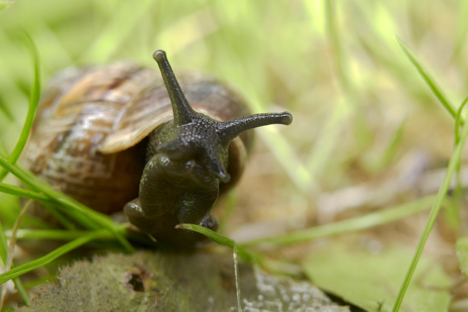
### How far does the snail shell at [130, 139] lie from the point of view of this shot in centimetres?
around 4.5 centimetres

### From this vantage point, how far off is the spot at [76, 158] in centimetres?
around 4.8 centimetres

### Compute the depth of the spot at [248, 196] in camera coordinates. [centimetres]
around 6.7 centimetres

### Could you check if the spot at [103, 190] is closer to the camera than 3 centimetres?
no

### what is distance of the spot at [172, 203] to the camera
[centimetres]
around 4.2 centimetres

